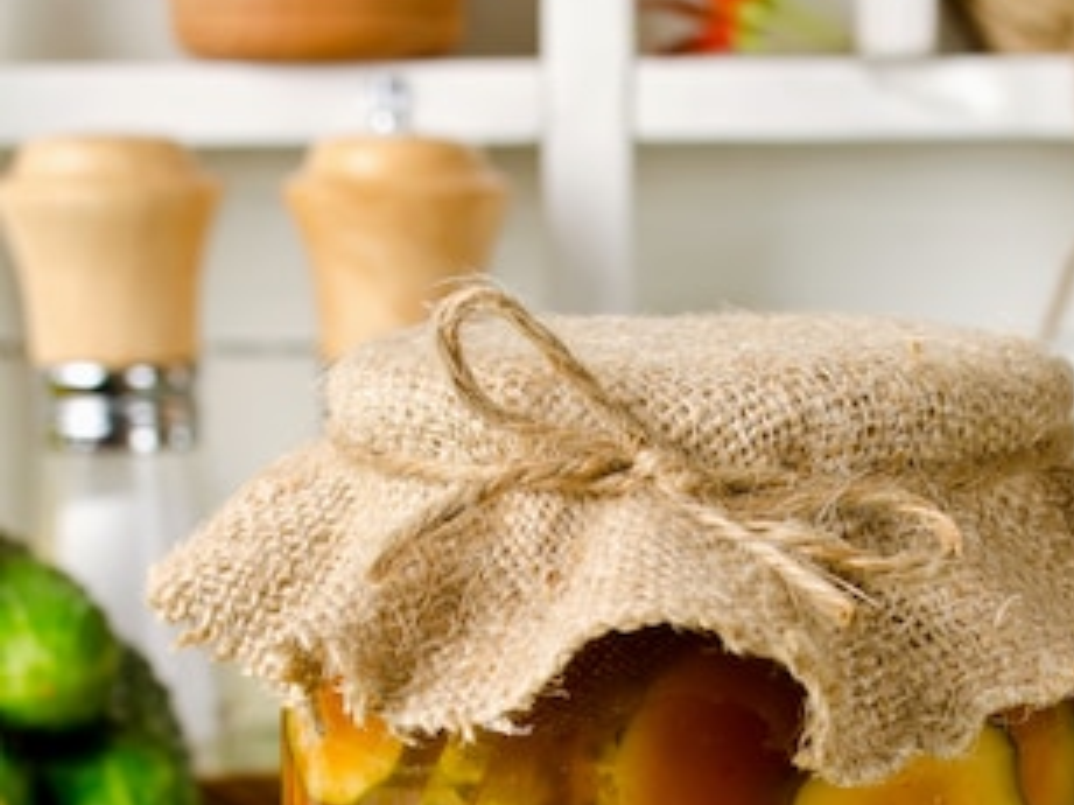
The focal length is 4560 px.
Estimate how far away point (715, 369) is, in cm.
52.2
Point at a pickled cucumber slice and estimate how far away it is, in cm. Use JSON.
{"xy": [697, 785], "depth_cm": 51.7}
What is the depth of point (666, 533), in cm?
50.7
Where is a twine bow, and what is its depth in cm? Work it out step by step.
Position in the image: (697, 488)
Edge pixels: (439, 355), (928, 572)
Size in the image = √((928 - 439)² + (572 - 355)²) = 535 px
Physical size ≈ 6.1 cm
Distance = focal length · physical size / size in the image = 4560 · 6.1 / 535 = 52.0 cm
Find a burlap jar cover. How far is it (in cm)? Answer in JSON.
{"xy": [711, 526], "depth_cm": 50.9}
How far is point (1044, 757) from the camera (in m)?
0.539
